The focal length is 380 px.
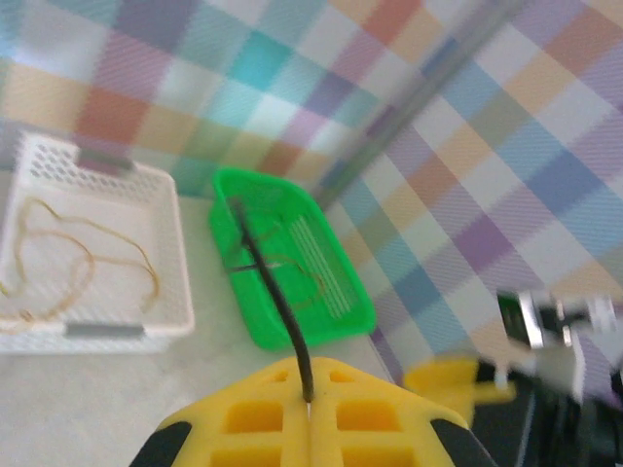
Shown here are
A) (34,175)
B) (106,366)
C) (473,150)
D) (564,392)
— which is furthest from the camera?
(473,150)

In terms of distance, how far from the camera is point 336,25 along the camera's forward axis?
628mm

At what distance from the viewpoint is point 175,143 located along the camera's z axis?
67.6 centimetres

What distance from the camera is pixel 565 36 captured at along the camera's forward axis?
2.224ft

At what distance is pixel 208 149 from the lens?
28.49 inches

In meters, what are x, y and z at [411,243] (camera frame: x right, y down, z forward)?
(0.239, 0.020, 0.867)

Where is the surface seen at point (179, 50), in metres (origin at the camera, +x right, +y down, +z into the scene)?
(-0.182, -0.266, 0.547)

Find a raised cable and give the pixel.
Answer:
(280, 304)

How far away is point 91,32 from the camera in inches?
18.85

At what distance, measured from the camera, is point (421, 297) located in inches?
33.17

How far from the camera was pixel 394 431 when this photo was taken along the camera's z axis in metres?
0.064

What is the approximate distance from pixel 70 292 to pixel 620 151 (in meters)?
0.857

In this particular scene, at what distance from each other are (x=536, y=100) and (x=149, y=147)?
0.709 m

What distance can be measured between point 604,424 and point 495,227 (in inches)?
21.23

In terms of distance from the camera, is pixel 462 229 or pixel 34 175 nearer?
pixel 34 175

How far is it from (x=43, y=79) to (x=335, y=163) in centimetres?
61.5

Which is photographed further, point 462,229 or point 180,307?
point 462,229

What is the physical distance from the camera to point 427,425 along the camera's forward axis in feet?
0.200
